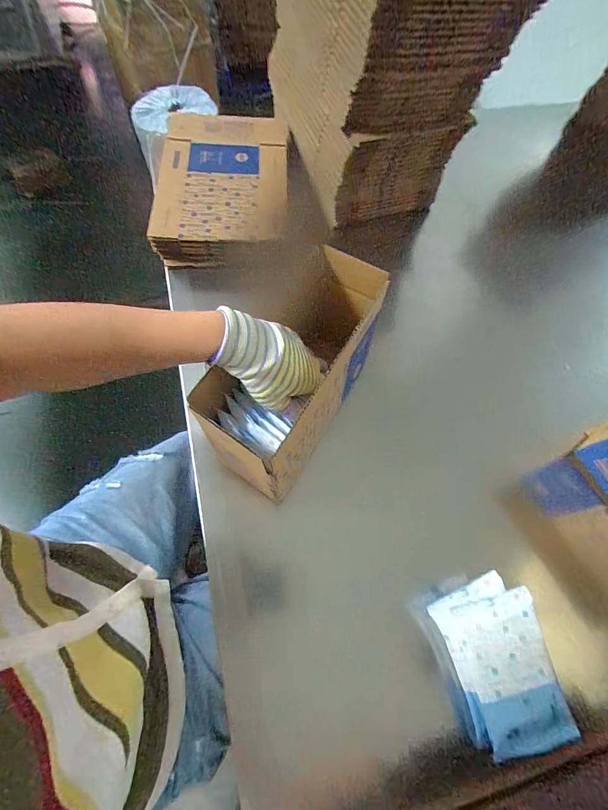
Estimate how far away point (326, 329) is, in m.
0.378
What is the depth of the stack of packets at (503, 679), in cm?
35.8
